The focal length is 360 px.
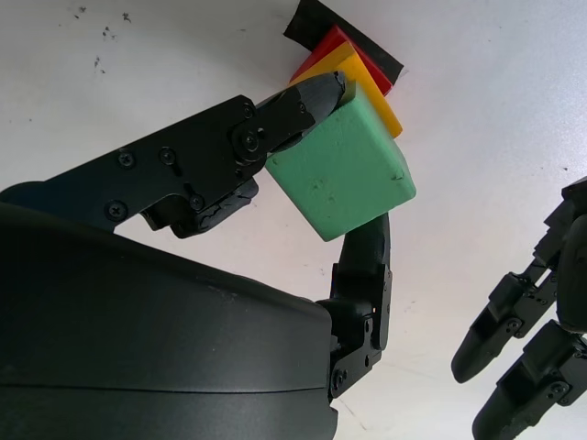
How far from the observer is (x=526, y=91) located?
0.269 meters

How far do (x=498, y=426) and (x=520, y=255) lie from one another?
20.3 cm

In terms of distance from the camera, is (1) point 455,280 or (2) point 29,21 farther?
(1) point 455,280

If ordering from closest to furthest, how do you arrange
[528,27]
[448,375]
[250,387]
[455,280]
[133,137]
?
[250,387], [528,27], [133,137], [455,280], [448,375]

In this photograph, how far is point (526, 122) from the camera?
282 millimetres

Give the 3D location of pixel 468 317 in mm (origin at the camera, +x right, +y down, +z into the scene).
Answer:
(187, 108, 402)

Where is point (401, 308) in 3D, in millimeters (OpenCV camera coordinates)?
(110, 96, 397)

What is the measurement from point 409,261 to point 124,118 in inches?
11.40

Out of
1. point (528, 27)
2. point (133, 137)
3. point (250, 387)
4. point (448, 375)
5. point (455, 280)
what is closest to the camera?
point (250, 387)

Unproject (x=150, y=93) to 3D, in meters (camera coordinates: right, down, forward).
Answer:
(-0.117, -0.099, 0.279)

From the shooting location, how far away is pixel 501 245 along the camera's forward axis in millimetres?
348

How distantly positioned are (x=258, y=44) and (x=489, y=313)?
24.6 centimetres

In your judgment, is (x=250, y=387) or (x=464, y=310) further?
(x=464, y=310)

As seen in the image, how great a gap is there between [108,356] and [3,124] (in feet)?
1.165

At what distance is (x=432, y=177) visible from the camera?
0.310 m

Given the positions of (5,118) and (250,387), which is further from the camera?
(5,118)

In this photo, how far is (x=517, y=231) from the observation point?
33.8cm

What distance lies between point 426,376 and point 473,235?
22.1 centimetres

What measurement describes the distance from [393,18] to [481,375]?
0.431m

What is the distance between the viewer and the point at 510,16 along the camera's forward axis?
0.794 feet

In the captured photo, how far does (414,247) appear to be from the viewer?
0.351 metres

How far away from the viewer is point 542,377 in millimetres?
189

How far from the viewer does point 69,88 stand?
282mm
